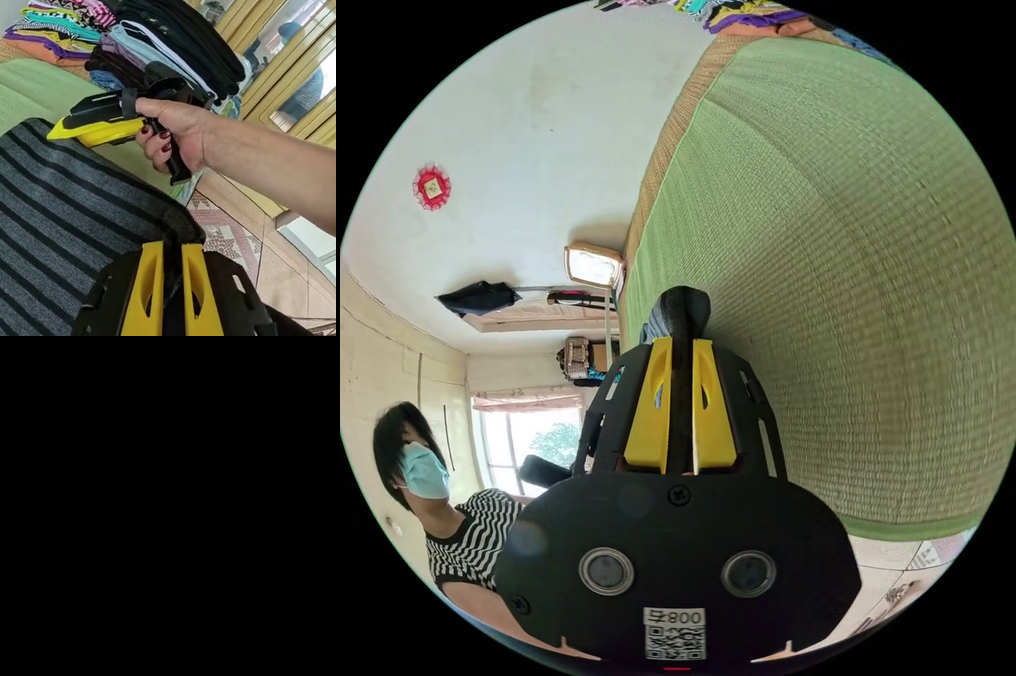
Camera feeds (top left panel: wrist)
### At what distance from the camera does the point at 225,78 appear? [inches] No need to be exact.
About 23 inches.

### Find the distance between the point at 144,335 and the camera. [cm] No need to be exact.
About 6 centimeters.

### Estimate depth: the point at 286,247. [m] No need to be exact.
About 1.72 meters.

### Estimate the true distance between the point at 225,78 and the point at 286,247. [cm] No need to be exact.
About 176 centimeters.

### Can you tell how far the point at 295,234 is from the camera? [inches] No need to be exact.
About 70 inches.

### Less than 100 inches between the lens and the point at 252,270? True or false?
True.

